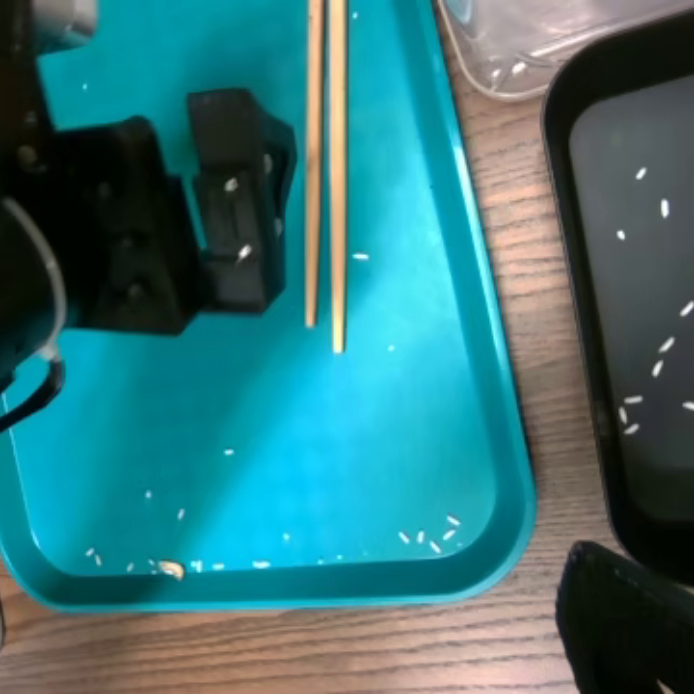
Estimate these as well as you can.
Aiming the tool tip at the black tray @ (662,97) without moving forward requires 0.150 meters to the right and 0.059 meters up.
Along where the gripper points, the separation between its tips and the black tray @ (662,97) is 0.178 meters.
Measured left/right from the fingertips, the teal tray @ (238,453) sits 0.011 meters to the left.
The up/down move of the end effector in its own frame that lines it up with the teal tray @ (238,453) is 0.110 meters down.
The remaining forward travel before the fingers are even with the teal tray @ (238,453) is 0.193 meters.
